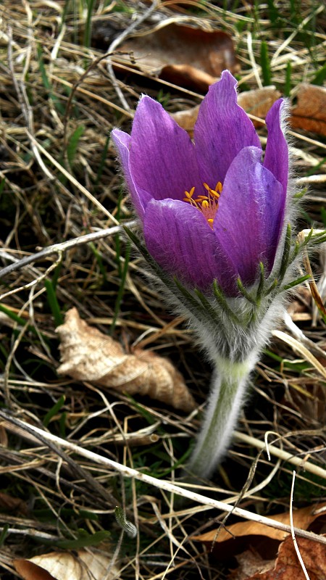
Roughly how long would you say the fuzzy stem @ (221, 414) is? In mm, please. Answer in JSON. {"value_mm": 35}
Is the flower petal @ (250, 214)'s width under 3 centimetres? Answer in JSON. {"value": true}
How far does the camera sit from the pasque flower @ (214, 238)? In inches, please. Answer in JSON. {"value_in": 8.4}
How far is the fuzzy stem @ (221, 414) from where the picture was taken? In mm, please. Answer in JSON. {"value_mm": 257}
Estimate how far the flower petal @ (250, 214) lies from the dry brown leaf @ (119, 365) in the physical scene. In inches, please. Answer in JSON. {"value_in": 3.6}
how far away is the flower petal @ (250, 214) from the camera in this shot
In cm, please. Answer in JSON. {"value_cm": 21.0}
